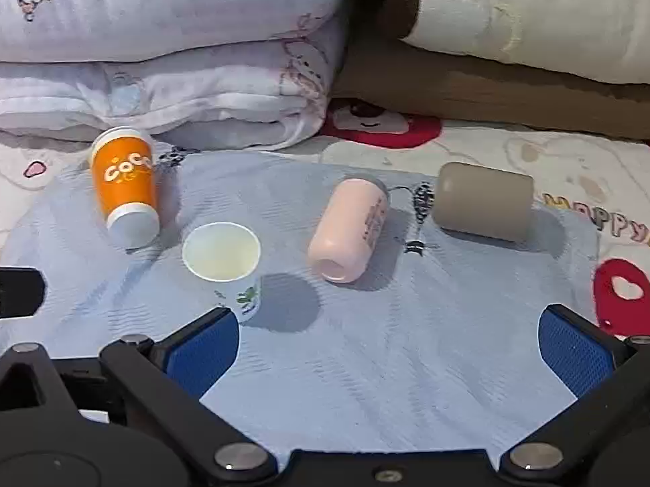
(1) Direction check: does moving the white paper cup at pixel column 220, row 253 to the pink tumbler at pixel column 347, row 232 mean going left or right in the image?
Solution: right
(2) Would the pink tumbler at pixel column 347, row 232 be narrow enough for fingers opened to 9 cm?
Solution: yes
